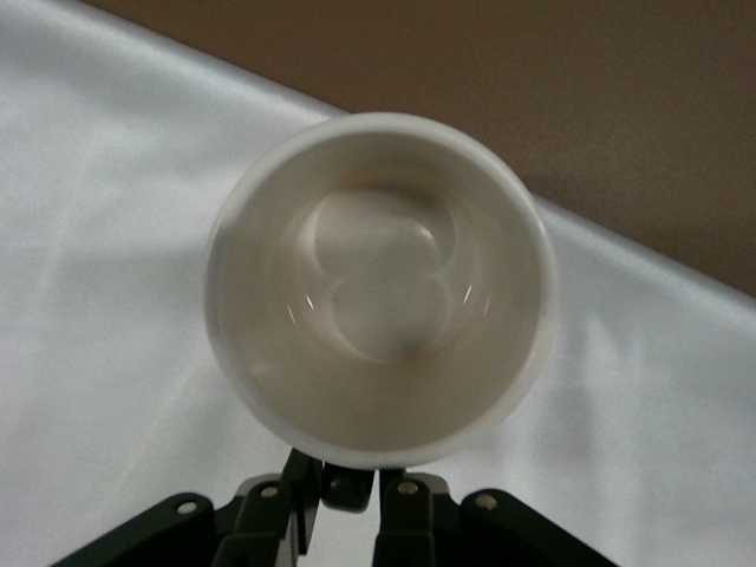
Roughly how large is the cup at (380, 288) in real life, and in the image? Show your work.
Physical size ≈ 12.2 cm
Edges: (289, 140), (472, 439)
Size in pixels = √((472 - 289)² + (439 - 140)²) = 351 px
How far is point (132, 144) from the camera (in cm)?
20.7
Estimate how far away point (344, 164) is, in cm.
16.1
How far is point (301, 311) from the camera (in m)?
0.177
